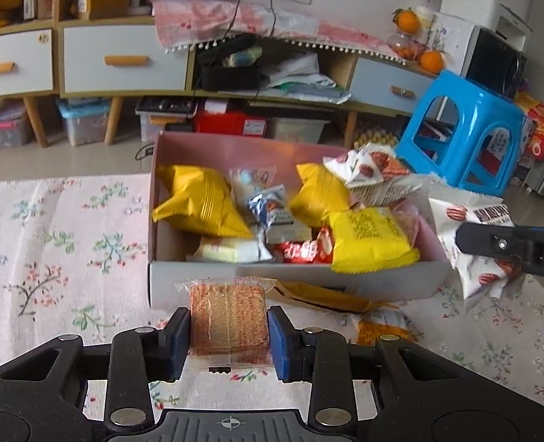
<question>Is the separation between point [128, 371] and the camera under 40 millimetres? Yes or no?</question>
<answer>no</answer>
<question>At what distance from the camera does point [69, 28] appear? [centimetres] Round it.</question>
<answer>approximately 72 centimetres</answer>
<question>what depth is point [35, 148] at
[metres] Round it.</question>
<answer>approximately 0.92 metres</answer>
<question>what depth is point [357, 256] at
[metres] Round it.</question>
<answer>approximately 0.23 metres</answer>
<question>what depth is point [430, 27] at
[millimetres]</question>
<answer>approximately 1254 millimetres</answer>
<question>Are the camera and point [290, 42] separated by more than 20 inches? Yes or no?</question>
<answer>yes</answer>
